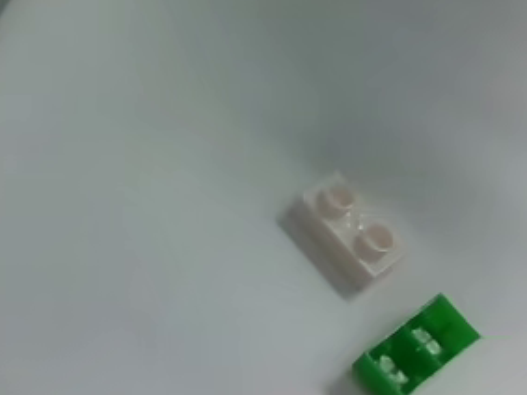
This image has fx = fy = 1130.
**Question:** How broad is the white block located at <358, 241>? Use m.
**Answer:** Maybe 0.018 meters.

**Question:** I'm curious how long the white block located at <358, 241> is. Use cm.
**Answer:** Best guess, 3.1 centimeters.

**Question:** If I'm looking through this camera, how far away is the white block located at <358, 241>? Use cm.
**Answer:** Somewhere near 31.7 centimeters.

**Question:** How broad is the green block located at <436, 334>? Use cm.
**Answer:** Somewhere near 1.5 centimeters.

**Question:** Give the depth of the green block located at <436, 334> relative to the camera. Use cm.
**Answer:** It's about 31.0 centimeters away.

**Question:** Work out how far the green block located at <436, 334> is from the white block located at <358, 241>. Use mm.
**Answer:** Straight line: 33 millimeters.

